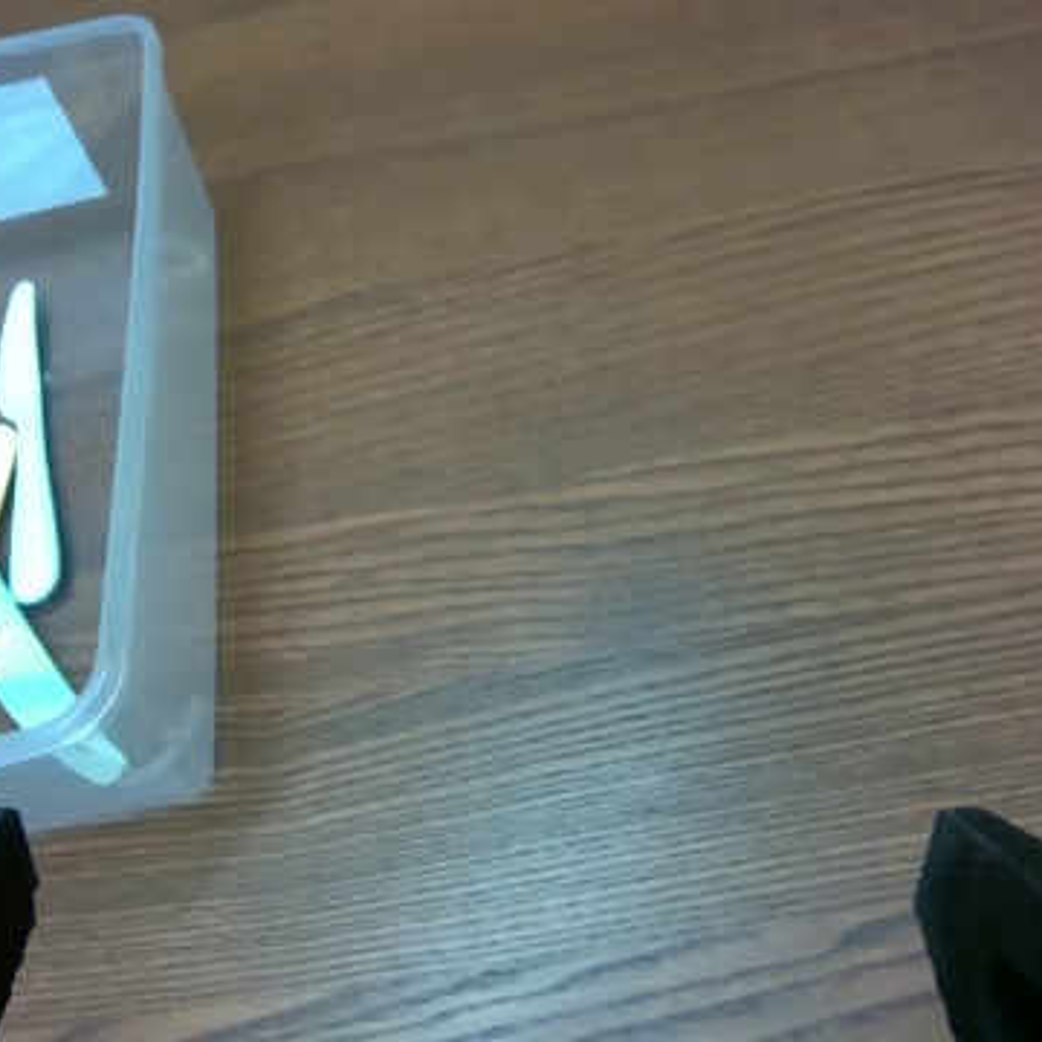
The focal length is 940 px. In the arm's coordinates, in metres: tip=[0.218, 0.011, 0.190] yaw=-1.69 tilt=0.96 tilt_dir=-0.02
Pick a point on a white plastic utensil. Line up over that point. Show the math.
White plastic utensil: pixel (21, 374)
Where the gripper would land: (562, 990)
Offset right in the picture: about -0.233 m
Offset up in the picture: about 0.249 m
Picture right, in the arm's axes = (cos(yaw), sin(yaw)) = (cos(-1.69), sin(-1.69)) = (-0.119, -0.993)
Picture up, in the arm's axes = (-sin(yaw), cos(yaw)) = (0.993, -0.119)
Move = offset right * picture right + offset up * picture up = -0.233 * (-0.119, -0.993) + 0.249 * (0.993, -0.119) = (0.275, 0.202) m
New position = tip + move = (0.218, 0.011) + (0.275, 0.202) = (0.493, 0.213) m
Length of the move = sqrt(0.275^2 + 0.202^2) = 0.341 m
Lined up already (within 0.02 m)? 0.341 >= 0.02, so no
